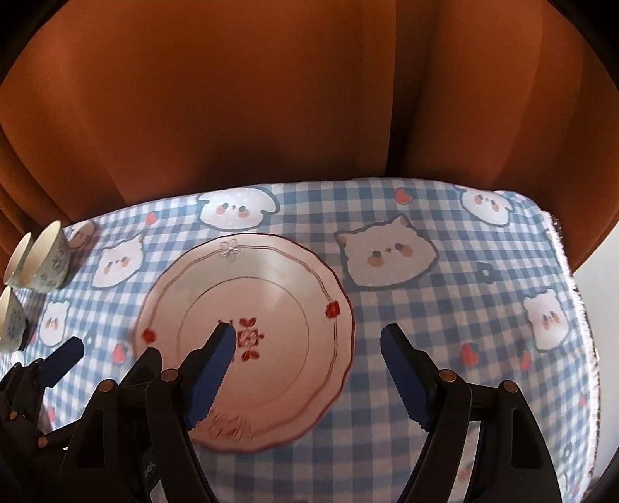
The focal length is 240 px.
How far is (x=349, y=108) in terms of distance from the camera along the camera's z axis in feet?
0.666

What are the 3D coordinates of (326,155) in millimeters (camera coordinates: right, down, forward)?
(22, -129, 259)

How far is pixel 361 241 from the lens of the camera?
0.242 metres

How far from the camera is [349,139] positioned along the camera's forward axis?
0.237 metres

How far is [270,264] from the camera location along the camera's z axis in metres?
0.204

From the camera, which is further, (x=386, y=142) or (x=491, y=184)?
(x=491, y=184)

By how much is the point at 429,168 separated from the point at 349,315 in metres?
0.237

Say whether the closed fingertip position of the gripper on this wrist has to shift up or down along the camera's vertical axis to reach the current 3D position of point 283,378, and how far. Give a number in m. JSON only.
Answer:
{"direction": "down", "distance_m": 0.048}

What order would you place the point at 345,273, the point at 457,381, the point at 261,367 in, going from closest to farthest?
1. the point at 457,381
2. the point at 261,367
3. the point at 345,273

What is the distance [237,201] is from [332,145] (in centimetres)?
13.3

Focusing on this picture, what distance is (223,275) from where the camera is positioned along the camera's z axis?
0.207 m

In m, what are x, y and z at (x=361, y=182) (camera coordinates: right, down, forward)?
(0.065, -0.099, 0.269)

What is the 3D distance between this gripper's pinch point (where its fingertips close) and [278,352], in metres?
0.060

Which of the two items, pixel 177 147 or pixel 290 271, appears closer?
pixel 290 271

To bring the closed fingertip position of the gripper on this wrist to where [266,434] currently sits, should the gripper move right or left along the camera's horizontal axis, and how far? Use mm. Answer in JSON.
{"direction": "left", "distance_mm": 27}

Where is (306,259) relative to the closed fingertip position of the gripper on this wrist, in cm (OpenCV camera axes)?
(-0.2, -4.1, 6.4)

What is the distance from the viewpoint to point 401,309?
198 mm

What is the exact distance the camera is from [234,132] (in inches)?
9.12

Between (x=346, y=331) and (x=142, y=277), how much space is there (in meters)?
0.232

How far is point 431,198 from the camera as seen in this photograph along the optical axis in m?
0.261

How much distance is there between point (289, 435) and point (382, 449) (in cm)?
7.7

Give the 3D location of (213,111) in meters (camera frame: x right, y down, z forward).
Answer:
(-0.103, -0.167, 0.205)

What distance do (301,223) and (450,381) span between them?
221 mm

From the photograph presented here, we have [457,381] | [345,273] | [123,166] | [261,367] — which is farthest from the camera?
[123,166]

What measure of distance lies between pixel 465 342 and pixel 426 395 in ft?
0.506

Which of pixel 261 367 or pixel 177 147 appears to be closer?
pixel 261 367

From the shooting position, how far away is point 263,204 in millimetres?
277
